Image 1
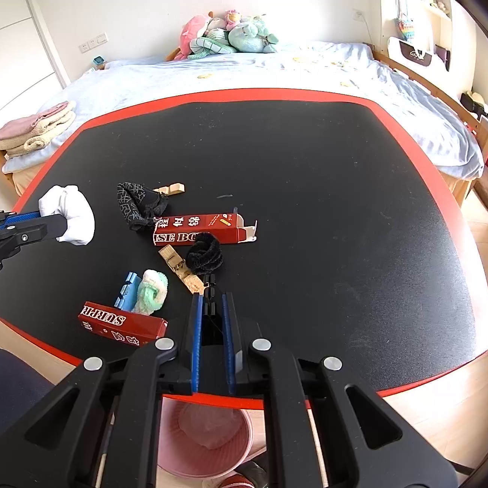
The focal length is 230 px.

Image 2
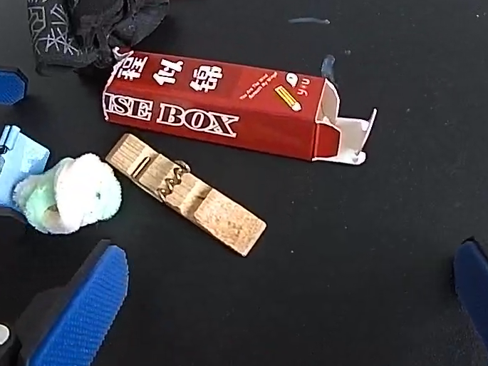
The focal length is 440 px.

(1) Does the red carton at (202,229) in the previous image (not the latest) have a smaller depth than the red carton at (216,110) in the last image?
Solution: No
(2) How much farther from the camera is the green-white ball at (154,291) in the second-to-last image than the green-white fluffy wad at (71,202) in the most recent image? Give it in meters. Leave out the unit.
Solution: 0.054
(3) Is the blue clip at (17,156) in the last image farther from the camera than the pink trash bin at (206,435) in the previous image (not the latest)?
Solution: No
